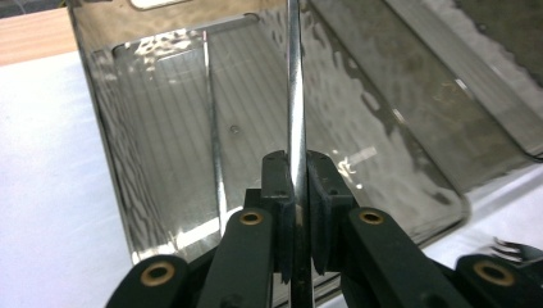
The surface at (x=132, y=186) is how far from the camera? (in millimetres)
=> Approximately 152 mm.
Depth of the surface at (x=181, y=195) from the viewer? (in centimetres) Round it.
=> Approximately 20 cm.
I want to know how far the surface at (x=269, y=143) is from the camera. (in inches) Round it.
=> Approximately 9 in.
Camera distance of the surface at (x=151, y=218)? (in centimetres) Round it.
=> Approximately 17 cm.
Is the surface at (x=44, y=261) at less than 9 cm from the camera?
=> Nope.
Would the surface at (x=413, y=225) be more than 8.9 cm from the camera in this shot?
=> Yep.
